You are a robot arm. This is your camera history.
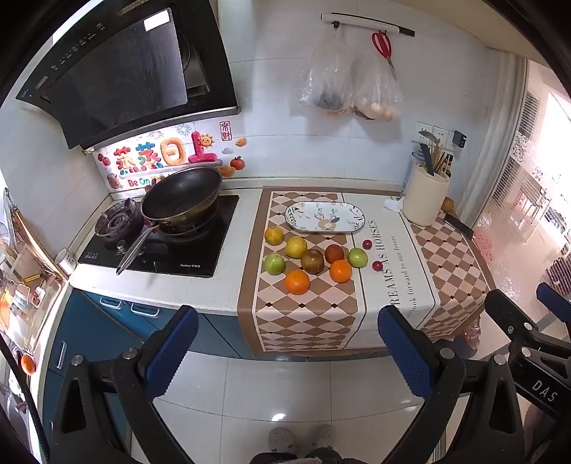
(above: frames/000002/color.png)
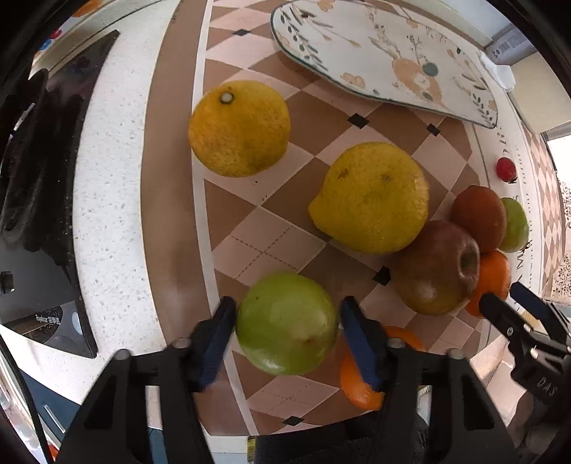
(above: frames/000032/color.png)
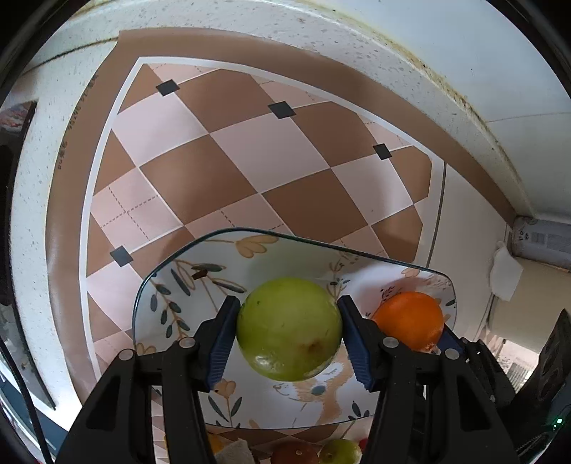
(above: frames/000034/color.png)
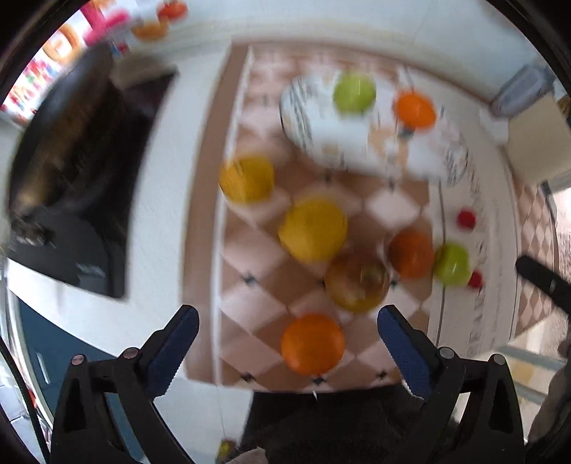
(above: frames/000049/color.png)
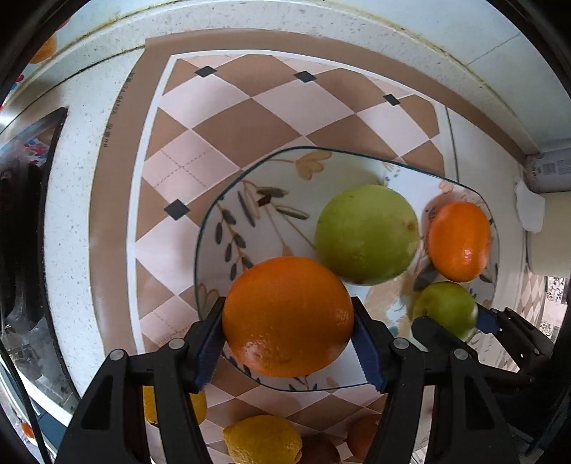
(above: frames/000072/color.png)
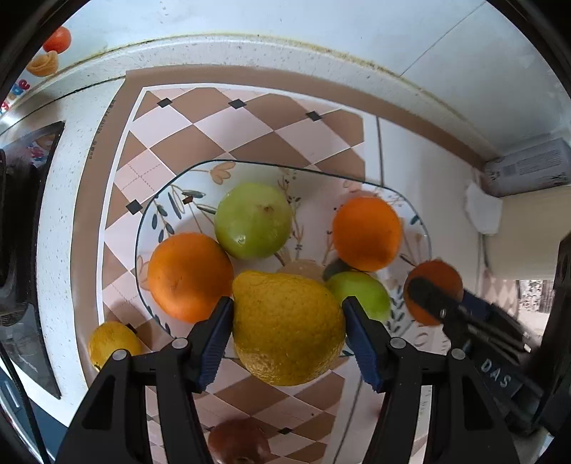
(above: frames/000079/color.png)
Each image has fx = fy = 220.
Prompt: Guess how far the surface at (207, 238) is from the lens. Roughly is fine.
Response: Roughly 14 cm

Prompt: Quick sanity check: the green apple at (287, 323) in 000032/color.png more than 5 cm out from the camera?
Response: Yes

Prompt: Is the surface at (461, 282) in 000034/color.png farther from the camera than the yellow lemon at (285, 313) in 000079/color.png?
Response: Yes

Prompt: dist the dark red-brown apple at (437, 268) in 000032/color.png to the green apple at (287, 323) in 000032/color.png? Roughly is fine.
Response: Roughly 9 cm

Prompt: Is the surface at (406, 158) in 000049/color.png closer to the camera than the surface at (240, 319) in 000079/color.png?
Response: No

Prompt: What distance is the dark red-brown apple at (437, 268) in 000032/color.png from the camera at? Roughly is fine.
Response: Roughly 10 cm

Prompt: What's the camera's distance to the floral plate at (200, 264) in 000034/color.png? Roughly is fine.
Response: Roughly 11 cm

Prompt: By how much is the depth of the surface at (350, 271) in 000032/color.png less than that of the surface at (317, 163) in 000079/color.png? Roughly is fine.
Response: 6 cm

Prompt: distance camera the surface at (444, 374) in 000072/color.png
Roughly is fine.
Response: Roughly 5 cm

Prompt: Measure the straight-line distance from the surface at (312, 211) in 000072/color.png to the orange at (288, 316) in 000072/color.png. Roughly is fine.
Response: Roughly 8 cm

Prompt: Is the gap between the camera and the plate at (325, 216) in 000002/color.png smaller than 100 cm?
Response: Yes

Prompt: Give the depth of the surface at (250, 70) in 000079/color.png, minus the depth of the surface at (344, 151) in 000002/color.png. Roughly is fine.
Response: -60 cm

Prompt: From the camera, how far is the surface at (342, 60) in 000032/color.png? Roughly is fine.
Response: Roughly 13 cm

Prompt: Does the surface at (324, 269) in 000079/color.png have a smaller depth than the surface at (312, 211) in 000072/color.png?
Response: No

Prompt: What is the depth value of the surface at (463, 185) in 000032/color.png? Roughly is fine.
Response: Roughly 16 cm

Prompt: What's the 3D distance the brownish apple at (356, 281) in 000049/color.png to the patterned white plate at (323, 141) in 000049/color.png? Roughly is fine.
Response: Roughly 17 cm

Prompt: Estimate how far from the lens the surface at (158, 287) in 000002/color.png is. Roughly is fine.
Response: Roughly 58 cm

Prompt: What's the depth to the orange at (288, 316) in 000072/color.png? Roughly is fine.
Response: Roughly 8 cm

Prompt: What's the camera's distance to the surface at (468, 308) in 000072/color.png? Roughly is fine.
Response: Roughly 11 cm

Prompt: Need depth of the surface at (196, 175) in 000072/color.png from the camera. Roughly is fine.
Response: Roughly 14 cm

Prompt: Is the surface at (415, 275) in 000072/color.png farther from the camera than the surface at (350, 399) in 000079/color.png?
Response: No

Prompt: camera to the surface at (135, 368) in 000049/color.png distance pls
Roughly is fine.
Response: Roughly 5 cm

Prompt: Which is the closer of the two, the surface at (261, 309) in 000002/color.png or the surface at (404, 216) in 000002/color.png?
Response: The surface at (261, 309) in 000002/color.png

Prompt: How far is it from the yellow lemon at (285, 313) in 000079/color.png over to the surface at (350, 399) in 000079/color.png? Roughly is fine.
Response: Roughly 21 cm

